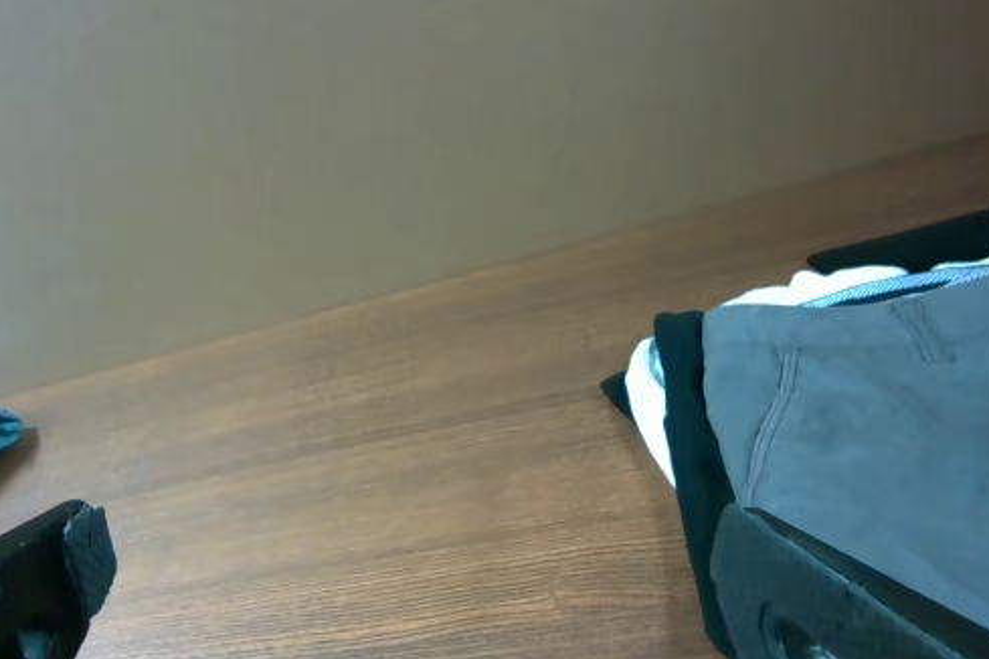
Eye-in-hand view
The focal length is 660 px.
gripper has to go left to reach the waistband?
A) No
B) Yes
A

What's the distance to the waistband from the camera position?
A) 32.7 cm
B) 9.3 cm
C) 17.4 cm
A

